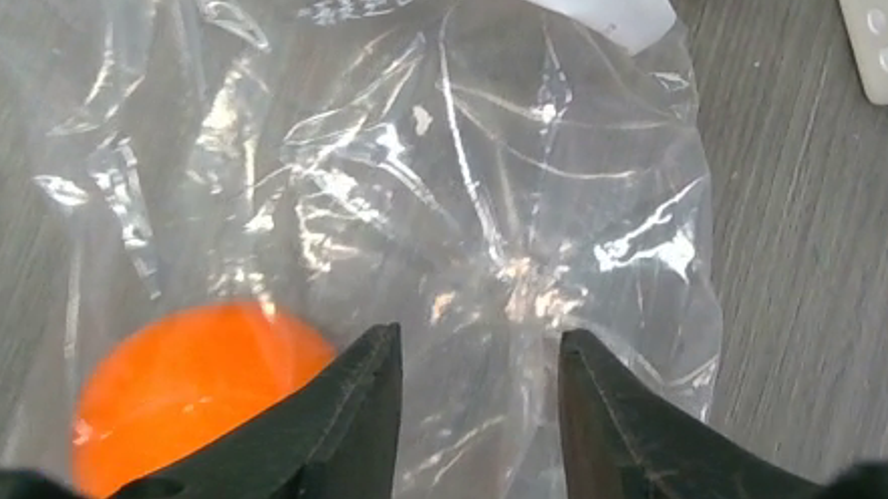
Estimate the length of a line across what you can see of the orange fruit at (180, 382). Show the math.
Real span ≈ 6.5 cm
Opposite edges: (73, 446), (291, 318)
Span in the image = √((291 - 73)² + (446 - 318)²) = 253 px
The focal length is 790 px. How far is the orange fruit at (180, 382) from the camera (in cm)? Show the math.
Depth = focal length · real span / span in the image = 790 · 6.5 / 253 = 20.3 cm
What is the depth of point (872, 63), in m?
0.296
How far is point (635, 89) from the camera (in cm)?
29.4
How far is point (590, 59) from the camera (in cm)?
29.1
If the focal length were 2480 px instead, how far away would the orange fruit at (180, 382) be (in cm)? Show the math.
Depth = focal length · real span / span in the image = 2480 · 6.5 / 253 = 63.7 cm
